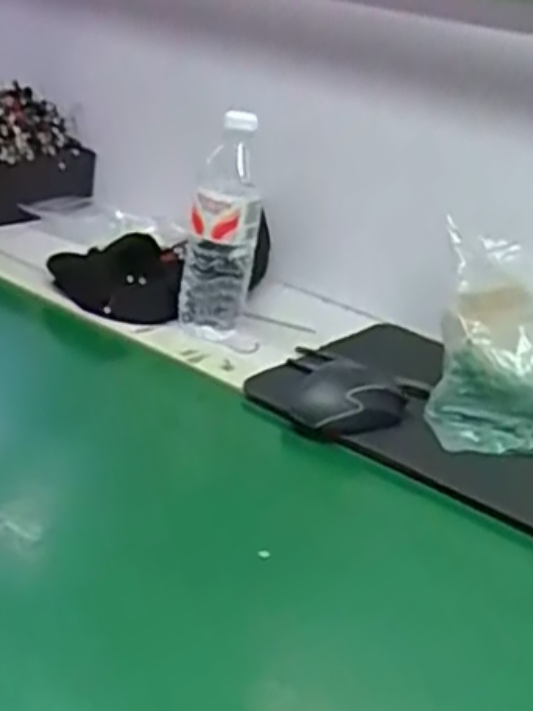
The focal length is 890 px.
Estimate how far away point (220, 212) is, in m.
0.872
